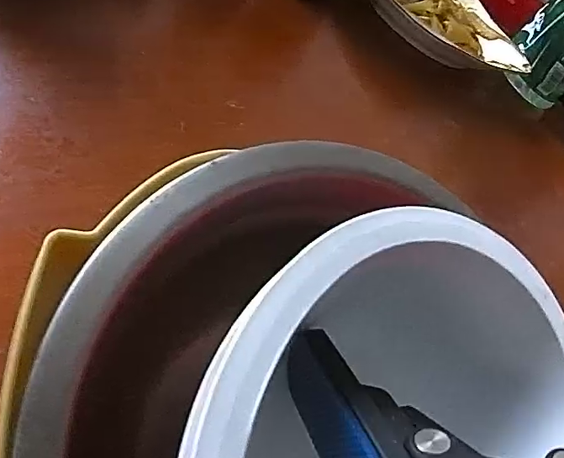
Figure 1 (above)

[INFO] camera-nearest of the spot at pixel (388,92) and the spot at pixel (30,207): the spot at pixel (30,207)
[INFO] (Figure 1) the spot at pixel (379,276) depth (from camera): 11 cm
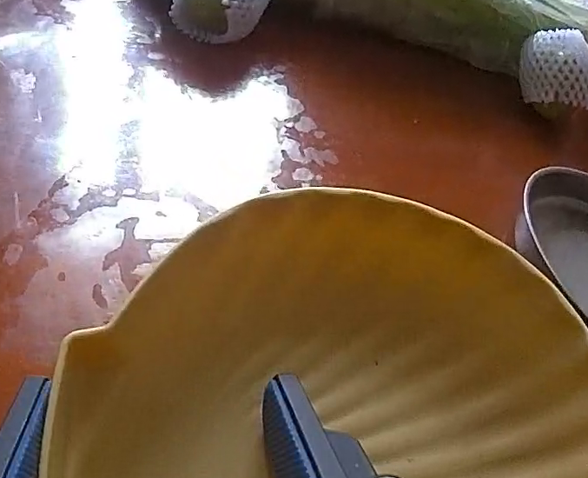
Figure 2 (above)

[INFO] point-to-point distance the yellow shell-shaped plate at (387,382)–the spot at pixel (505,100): 31 cm
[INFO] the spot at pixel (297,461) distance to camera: 9 cm
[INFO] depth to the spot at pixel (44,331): 16 cm
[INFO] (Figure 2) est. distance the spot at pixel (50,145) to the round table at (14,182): 3 cm
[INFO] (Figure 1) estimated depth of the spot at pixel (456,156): 32 cm
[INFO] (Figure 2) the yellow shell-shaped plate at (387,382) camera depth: 14 cm
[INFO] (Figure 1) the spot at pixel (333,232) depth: 9 cm
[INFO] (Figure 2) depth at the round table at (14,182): 21 cm
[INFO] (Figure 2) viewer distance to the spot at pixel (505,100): 38 cm
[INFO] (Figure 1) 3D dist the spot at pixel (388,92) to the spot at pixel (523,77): 20 cm
